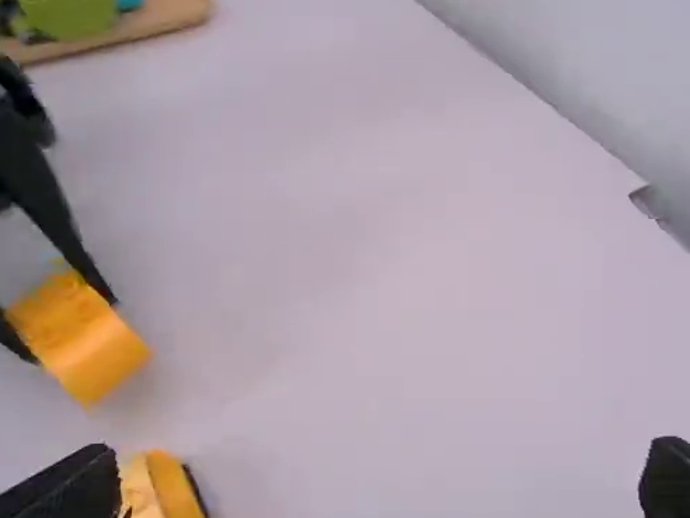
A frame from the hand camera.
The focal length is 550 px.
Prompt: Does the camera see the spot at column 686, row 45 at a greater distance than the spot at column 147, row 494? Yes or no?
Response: Yes

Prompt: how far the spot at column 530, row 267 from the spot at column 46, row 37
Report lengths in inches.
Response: About 15.1 inches apart.

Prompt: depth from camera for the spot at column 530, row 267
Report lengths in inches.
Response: It's roughly 13.4 inches from the lens.

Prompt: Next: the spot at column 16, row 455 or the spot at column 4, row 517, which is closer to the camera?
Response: The spot at column 4, row 517 sits closer.

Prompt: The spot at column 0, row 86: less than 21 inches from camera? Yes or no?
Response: Yes

